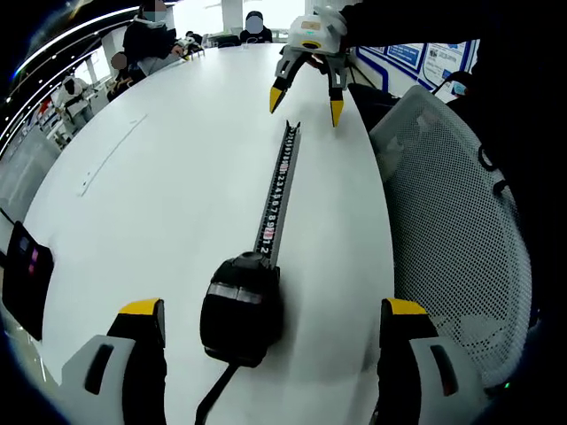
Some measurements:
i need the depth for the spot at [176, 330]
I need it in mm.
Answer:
That's 149 mm.
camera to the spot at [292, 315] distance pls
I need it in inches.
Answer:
Looks like 6.6 in.
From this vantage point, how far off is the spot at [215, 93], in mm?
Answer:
Maybe 429 mm.
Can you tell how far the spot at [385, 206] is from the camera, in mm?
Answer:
That's 240 mm.
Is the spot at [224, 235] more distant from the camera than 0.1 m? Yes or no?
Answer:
Yes
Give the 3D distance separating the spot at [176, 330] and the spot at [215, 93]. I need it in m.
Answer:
About 0.551 m, straight-line.
